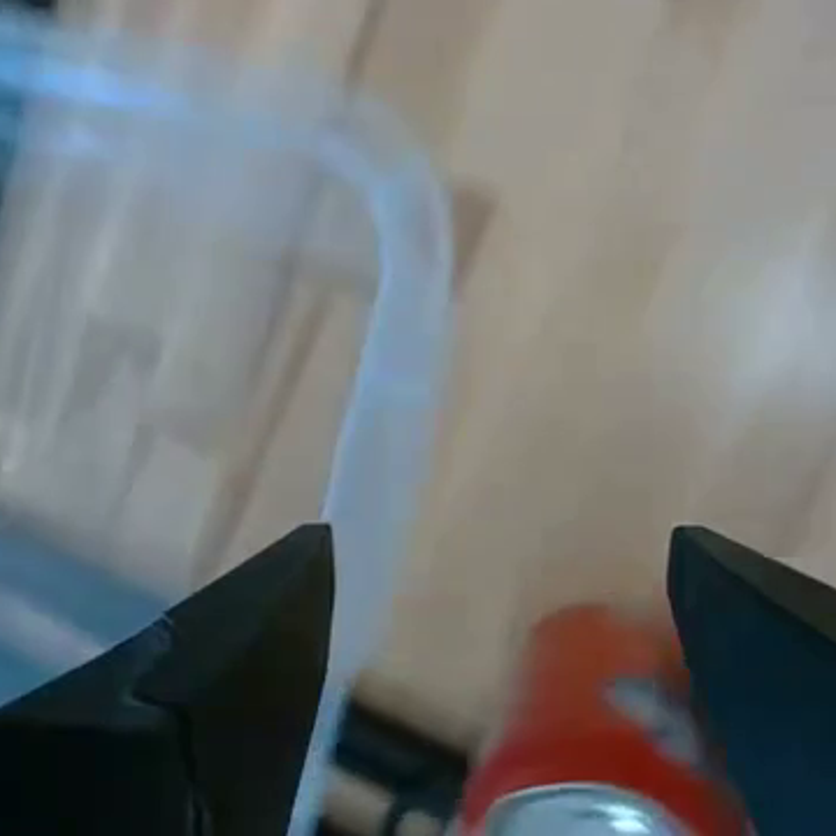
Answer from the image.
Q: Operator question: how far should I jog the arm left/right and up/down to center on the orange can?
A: right 27 millimeters, then down 77 millimeters
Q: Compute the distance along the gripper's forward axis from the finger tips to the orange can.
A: 39 millimeters
